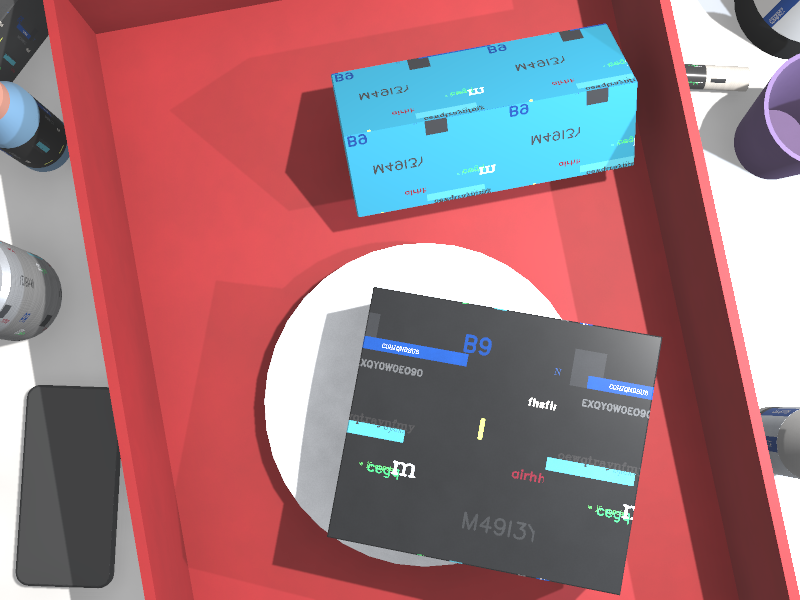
Quick one: depth of the box at [496, 439]?
Options: 28.6 inches | 17.5 inches
Answer: 28.6 inches
how far is it the phone at [68, 488] to the box at [496, 439]
Options: 4.7 inches | 20.5 inches | 7.6 inches | 12.5 inches
Answer: 12.5 inches
14 inches: is the box at [496, 439] wider than that?
Options: No | Yes
Answer: No
